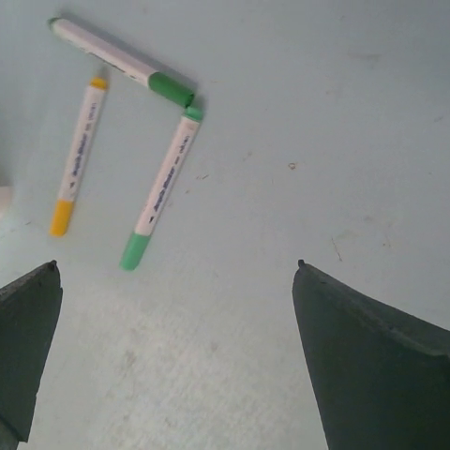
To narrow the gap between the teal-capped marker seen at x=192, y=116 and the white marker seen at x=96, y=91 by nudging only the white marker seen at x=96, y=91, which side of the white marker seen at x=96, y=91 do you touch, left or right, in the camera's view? left
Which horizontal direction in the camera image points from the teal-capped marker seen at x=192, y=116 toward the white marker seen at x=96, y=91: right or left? left
